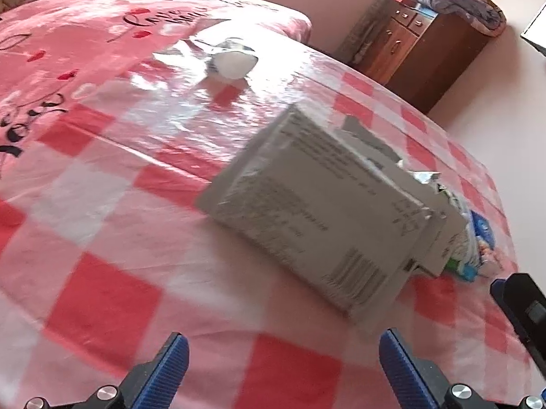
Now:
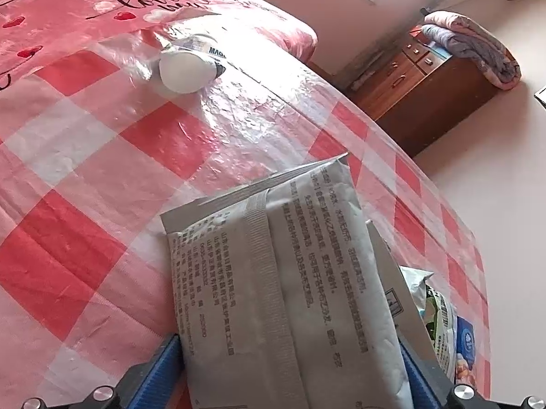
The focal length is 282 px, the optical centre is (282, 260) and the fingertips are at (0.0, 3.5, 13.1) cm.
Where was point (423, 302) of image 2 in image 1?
[433, 193]
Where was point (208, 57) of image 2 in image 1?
[248, 53]
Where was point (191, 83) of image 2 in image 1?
[242, 71]
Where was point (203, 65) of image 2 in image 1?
[248, 58]
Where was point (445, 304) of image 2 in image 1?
[456, 196]
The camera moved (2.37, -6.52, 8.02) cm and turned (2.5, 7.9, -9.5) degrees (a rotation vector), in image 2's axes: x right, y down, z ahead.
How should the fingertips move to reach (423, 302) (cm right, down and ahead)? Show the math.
In image 1: (433, 193)
Lens distortion: too large to triangulate
Estimated depth ≈ 17.8 cm
Right of the camera ≈ 9.8 cm
Down from the camera ≈ 3.0 cm
From the fingertips = (right, down, depth) - fingertips = (9.8, 3.0, 17.8) - (0.0, 3.5, 13.1) = (9.8, -0.5, 4.7) cm
Between the fingers? no
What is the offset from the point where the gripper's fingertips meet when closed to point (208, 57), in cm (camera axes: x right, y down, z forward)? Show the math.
In image 1: (248, 53)
Lens distortion: too large to triangulate
Estimated depth ≈ 17.1 cm
Right of the camera ≈ -5.8 cm
Down from the camera ≈ -15.7 cm
From the fingertips = (right, down, depth) - fingertips = (-5.8, -15.7, 17.1) - (0.0, 3.5, 13.1) = (-5.8, -19.2, 4.0) cm
Between the fingers? no
